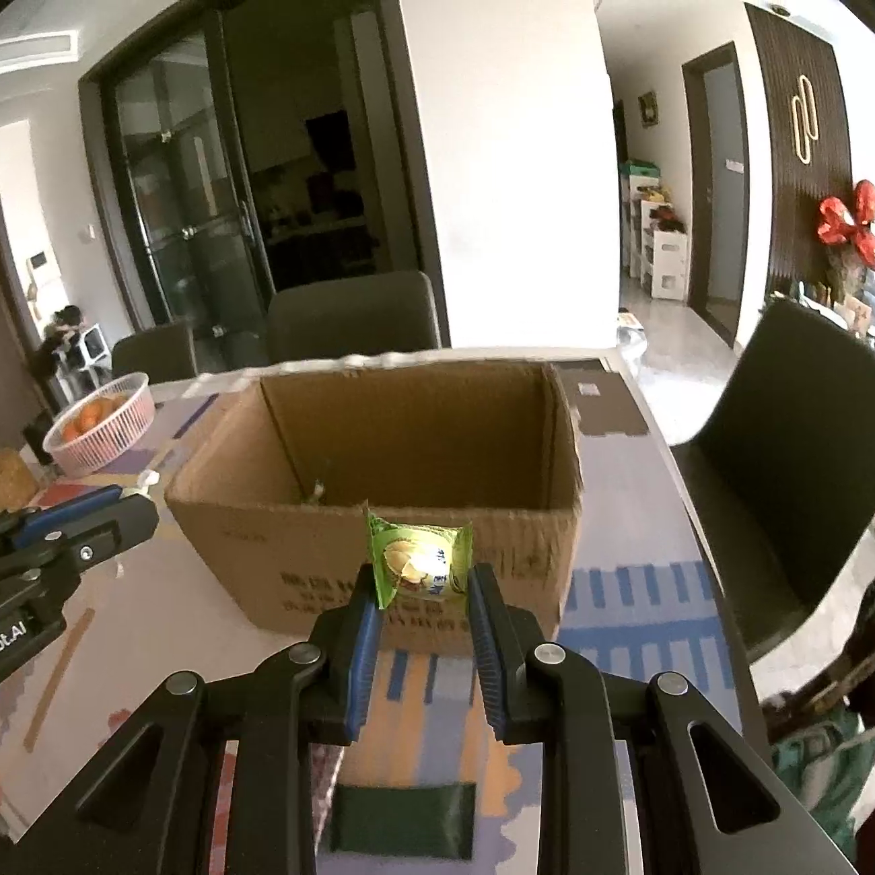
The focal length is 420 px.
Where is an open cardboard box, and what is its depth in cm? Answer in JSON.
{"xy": [258, 538], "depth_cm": 21.0}
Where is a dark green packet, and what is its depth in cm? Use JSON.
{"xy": [402, 817], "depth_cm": 17.8}
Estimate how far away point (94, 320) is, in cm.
160.8
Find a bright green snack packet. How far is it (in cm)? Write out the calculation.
Location: (419, 554)
Edge pixels: (370, 560), (472, 555)
Size in the image = √((472 - 370)² + (560 - 555)²) = 102 px
Physical size ≈ 2.7 cm
Distance = focal length × physical size / size in the image = 420 × 2.7 / 102 = 11.1 cm
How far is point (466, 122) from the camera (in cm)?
94.4
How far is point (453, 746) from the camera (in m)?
0.220
